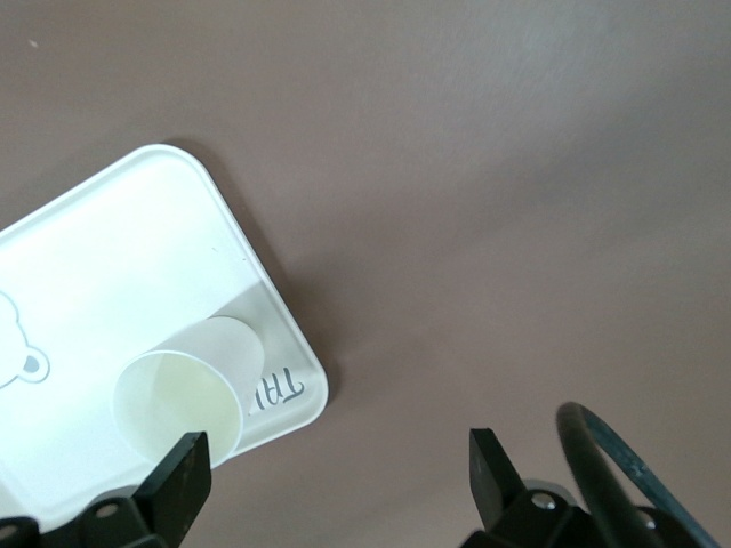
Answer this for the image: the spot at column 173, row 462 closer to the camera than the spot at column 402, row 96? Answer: Yes.
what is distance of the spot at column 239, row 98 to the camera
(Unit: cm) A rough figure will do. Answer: 28 cm.
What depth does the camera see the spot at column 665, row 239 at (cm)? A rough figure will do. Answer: 29 cm.
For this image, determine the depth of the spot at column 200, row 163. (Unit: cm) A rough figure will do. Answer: 28 cm.
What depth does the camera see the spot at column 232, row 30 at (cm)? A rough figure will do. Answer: 27 cm.
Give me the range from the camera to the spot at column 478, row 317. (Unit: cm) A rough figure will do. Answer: 31 cm.
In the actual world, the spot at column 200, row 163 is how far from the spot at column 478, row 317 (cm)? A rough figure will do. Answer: 21 cm.
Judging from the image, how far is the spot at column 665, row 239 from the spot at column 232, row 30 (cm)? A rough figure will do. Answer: 31 cm.
